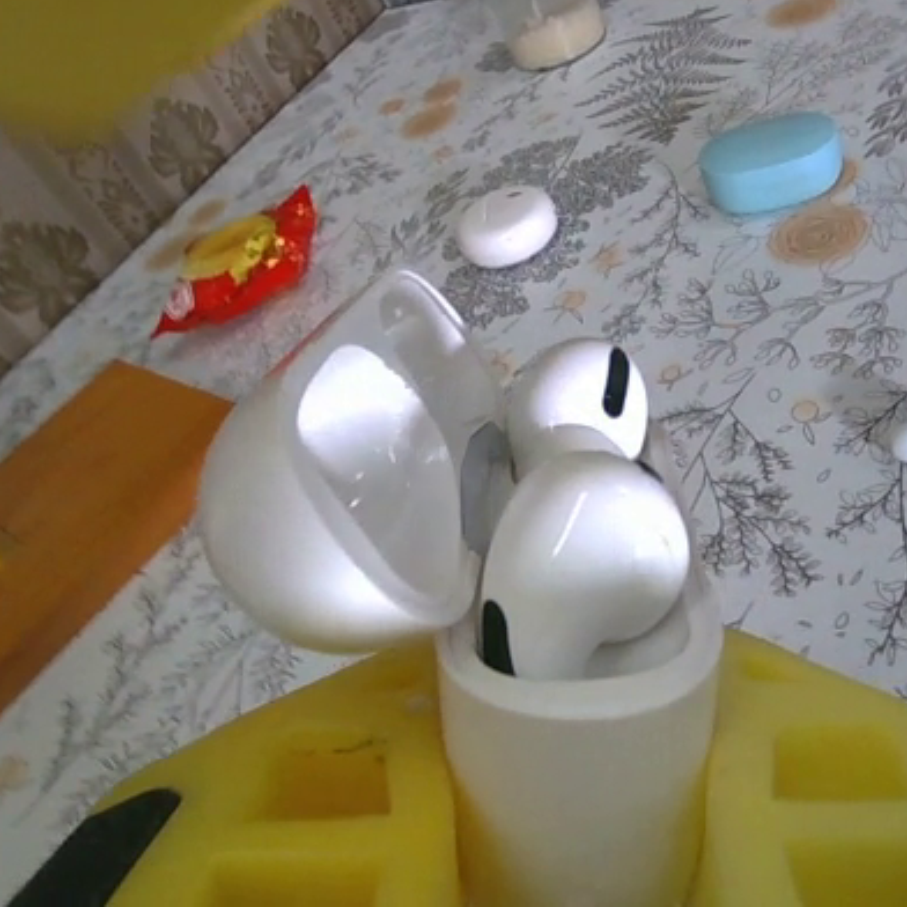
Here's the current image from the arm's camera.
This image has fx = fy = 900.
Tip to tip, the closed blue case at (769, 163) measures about 5.7 cm.
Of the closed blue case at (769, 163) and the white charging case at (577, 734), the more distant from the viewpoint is the closed blue case.
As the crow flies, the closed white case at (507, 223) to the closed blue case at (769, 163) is 12.1 cm.
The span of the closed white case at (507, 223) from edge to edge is 4.7 cm.
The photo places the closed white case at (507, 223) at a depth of 41.5 cm.
